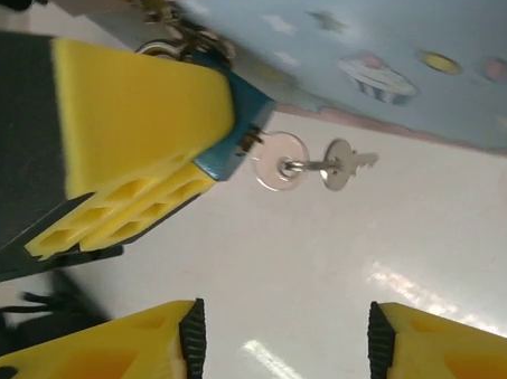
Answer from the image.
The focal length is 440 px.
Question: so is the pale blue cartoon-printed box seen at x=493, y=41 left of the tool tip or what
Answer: no

